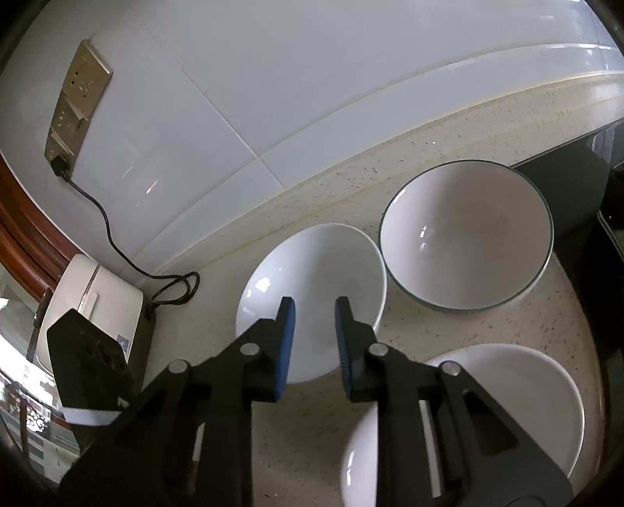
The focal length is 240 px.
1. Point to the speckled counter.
column 437, row 335
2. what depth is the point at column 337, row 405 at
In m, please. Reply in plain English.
I'd estimate 0.148 metres.
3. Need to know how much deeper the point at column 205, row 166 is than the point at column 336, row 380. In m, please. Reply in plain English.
About 0.123 metres further away.
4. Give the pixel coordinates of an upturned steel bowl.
No upturned steel bowl in view, so I can't say.
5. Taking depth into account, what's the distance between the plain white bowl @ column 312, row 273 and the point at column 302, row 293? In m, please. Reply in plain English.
~0.021 metres
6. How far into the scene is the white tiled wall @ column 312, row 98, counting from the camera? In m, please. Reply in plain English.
The camera is 0.229 metres from the white tiled wall @ column 312, row 98.
